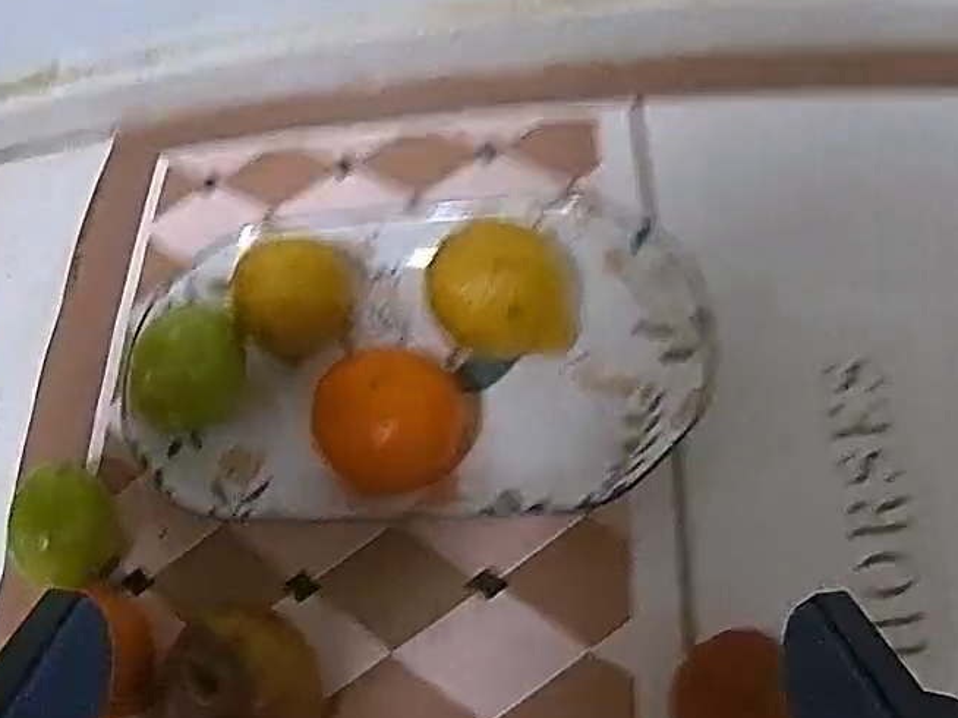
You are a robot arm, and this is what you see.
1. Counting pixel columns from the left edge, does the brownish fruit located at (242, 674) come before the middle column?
yes
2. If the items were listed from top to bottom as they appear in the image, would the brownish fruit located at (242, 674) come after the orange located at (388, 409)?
yes
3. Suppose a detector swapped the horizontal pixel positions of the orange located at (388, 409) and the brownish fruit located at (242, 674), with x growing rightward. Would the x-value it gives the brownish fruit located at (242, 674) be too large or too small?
too large
